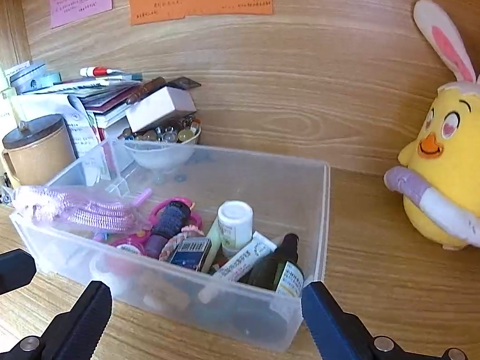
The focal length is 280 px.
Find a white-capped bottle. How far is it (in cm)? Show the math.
Location: (235, 225)
Edge pixels: (218, 229), (253, 228)
Size in the image = sqrt((253 - 218)**2 + (229 - 228)**2) = 35 px
Actual size ~ 2.9 cm
Depth = focal length * actual size / size in the image = 280 * 2.9 / 35 = 23.2 cm
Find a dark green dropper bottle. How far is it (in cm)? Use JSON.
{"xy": [279, 267], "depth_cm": 19.9}
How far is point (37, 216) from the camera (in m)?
0.191
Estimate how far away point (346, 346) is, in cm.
7.1
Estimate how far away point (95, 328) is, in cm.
9.3
